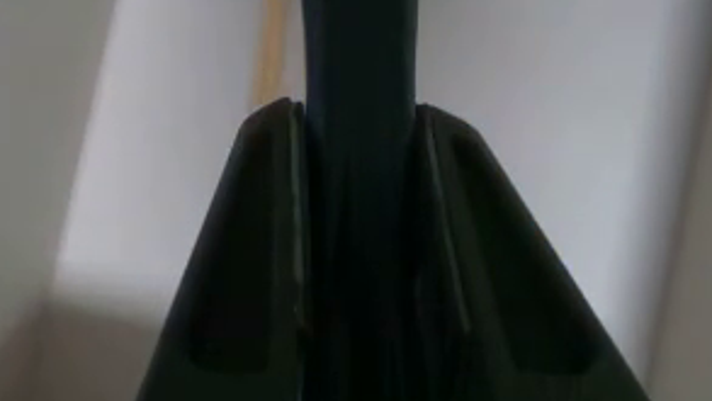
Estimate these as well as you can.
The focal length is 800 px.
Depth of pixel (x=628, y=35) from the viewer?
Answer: 17.1in
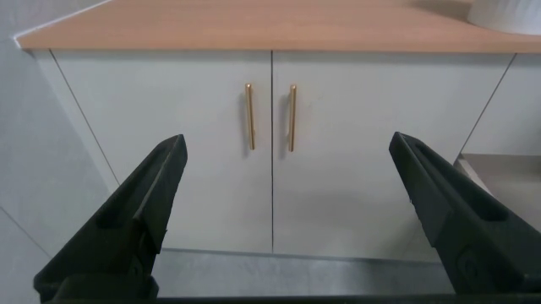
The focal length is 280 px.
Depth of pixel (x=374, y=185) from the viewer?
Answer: 26.7in
